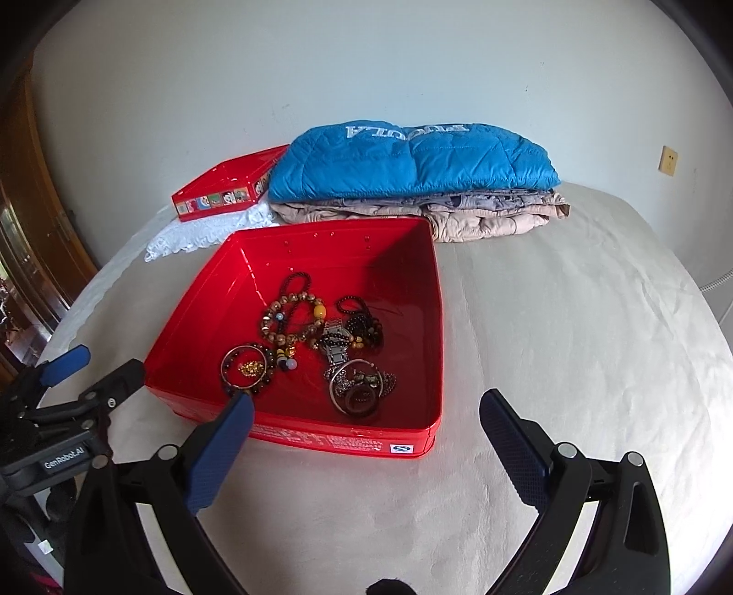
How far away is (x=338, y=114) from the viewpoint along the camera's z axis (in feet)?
1.799

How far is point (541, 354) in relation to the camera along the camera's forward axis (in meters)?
0.234

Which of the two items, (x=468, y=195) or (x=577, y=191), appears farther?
(x=577, y=191)

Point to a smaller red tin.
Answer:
[220,189]

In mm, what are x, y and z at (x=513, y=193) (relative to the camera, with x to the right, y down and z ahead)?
(230, -186, 369)

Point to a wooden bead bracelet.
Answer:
(293,316)

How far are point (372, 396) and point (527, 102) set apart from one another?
0.706 metres

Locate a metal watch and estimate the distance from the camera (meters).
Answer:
(336,347), 0.254 meters

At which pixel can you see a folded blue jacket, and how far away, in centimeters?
(412, 158), 37.5 centimeters

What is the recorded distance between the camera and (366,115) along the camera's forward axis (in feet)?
1.779

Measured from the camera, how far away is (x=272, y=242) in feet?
1.118

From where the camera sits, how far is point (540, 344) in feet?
0.795

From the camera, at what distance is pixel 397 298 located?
12.16 inches

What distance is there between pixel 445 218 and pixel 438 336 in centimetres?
23.2

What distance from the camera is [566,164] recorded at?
51.8cm

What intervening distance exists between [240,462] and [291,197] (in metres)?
0.390

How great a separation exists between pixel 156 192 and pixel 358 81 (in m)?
0.775

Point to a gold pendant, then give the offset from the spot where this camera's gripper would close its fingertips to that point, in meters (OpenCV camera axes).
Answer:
[247, 365], offset (-0.121, 0.018, 0.134)

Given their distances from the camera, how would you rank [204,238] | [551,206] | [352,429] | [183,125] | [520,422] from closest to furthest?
1. [520,422]
2. [352,429]
3. [551,206]
4. [204,238]
5. [183,125]

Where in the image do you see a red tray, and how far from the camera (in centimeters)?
[438, 329], 19.6 centimeters

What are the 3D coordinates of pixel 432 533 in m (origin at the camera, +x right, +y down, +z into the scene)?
(0.047, 0.155, 0.148)

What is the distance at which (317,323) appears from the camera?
28.5 centimetres

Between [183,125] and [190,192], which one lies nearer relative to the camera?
[190,192]
